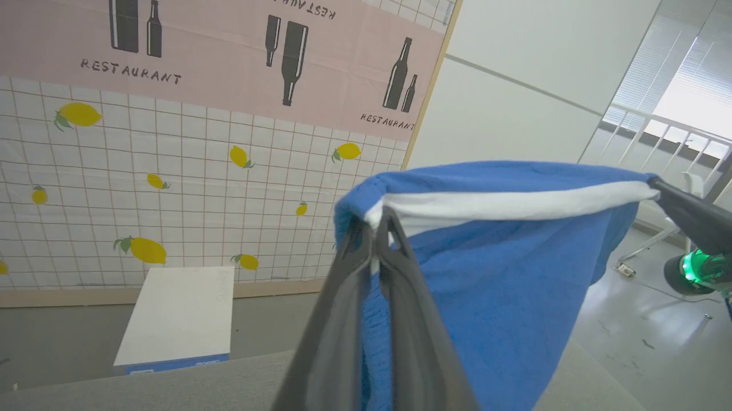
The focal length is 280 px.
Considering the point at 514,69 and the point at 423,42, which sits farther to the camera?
the point at 514,69

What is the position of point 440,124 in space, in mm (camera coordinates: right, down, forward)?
(252, -236, 933)

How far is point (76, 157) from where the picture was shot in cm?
56.1

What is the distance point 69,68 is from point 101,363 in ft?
2.190

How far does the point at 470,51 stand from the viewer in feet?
2.742

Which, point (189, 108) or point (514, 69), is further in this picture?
point (514, 69)

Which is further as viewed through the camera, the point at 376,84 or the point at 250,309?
the point at 250,309

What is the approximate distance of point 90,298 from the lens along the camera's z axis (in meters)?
0.722

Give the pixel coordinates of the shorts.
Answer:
(491,273)

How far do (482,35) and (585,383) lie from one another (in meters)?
0.911

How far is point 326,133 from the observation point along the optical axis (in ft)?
2.425

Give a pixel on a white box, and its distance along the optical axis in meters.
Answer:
(176, 314), 0.654 meters

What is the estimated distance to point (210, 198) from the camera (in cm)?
70.8

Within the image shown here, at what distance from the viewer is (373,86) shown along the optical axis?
72.8cm

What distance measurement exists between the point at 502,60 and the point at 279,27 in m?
0.703

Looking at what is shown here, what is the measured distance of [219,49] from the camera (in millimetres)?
570

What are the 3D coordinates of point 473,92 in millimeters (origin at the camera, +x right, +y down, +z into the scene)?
(358, -340, 916)

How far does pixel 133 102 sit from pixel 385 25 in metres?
0.584

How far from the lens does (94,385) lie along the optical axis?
1.086 feet
